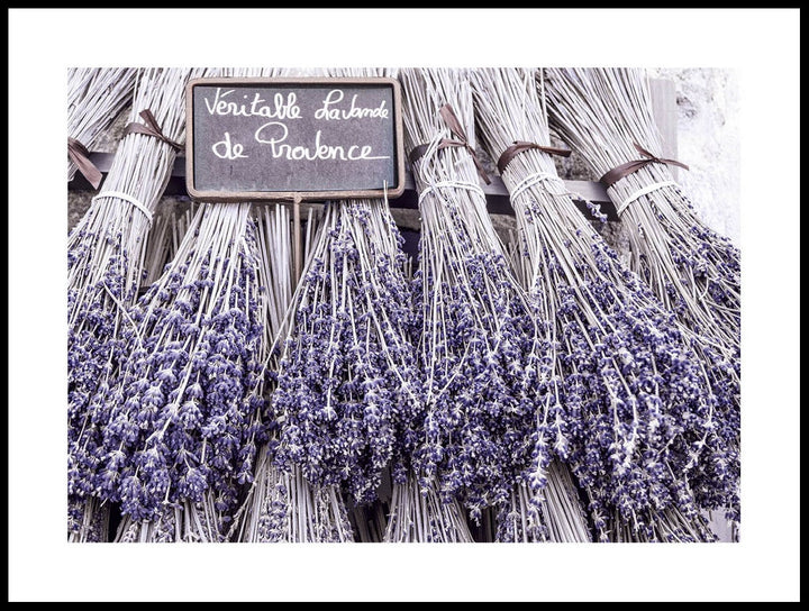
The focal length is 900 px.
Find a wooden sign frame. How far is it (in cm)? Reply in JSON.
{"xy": [293, 193], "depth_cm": 86.0}
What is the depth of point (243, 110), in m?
0.867
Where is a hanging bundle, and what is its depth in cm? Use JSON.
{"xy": [111, 281], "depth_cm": 81.3}
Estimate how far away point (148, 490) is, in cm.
73.8
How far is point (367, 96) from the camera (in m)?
0.877
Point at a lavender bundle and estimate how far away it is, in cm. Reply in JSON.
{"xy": [607, 346], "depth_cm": 76.5}
